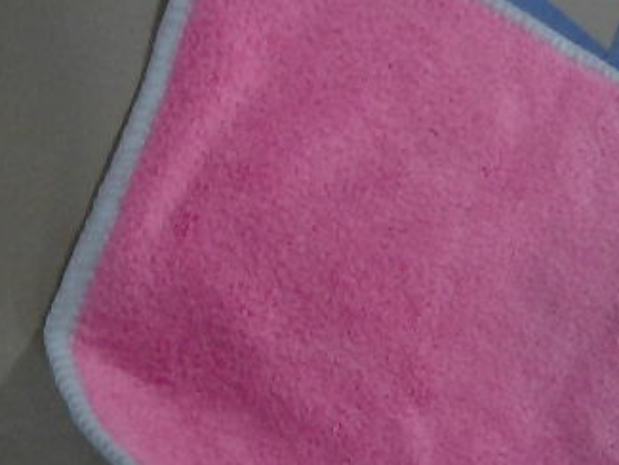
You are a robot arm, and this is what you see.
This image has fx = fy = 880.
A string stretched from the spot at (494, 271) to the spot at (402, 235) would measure 3.7cm.
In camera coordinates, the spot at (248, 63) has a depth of 22.4cm.
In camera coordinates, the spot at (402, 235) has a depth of 25.4cm.
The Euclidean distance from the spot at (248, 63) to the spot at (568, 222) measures 12.4cm.
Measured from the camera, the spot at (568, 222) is 28.7cm away.
